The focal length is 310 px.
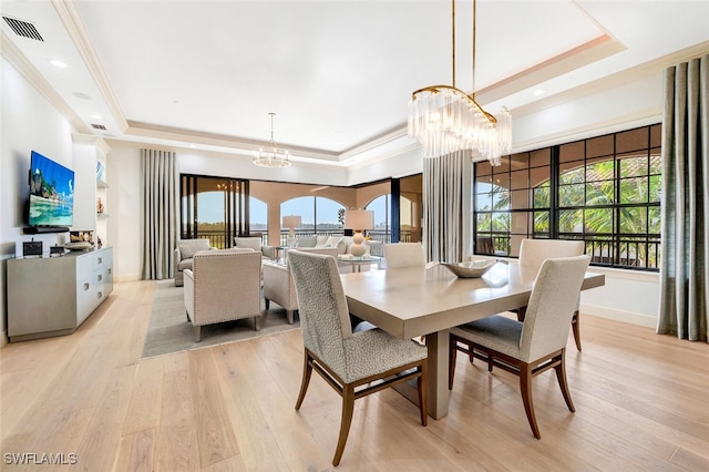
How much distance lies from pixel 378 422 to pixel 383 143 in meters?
4.99

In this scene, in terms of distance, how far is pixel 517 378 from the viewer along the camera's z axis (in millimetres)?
2201

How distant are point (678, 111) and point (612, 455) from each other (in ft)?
10.5

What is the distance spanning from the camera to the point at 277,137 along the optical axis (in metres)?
5.98

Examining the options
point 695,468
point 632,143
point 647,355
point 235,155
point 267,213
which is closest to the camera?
point 695,468

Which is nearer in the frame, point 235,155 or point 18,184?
point 18,184

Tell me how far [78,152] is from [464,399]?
19.0ft

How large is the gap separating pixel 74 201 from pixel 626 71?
7.03 meters

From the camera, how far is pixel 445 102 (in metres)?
2.21

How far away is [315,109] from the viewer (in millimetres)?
4480

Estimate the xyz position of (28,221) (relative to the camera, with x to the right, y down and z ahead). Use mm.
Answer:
(-3271, -150, 3064)

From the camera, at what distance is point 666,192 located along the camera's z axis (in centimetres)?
298

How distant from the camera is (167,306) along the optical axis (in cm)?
407

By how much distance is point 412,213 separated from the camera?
6980 millimetres

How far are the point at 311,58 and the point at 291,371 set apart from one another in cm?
296

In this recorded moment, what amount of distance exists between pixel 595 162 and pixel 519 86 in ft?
4.40

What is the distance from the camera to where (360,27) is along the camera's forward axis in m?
2.65

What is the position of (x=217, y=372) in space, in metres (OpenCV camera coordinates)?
(-1.02, 1.02, 2.28)

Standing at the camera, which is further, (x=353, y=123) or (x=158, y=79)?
(x=353, y=123)

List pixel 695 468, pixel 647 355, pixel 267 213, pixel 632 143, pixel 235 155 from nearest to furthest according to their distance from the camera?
pixel 695 468, pixel 647 355, pixel 632 143, pixel 235 155, pixel 267 213

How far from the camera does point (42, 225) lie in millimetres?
3207

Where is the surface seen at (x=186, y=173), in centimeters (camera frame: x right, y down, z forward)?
(-353, -132, 643)

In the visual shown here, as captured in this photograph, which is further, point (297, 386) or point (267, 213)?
point (267, 213)
